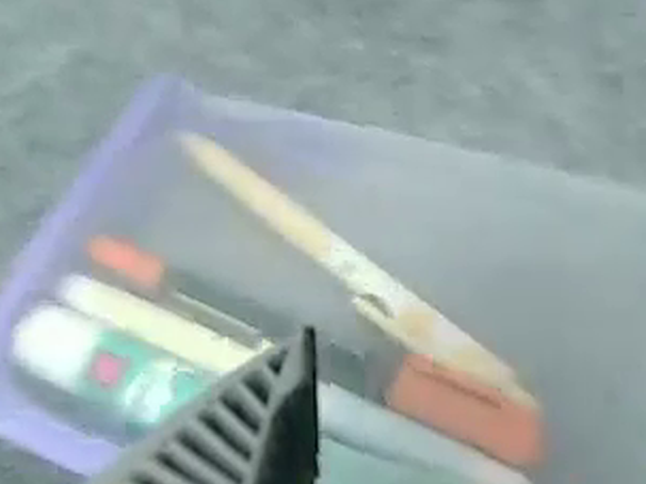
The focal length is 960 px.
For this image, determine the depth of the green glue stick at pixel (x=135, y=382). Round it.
Somewhere near 25 cm.
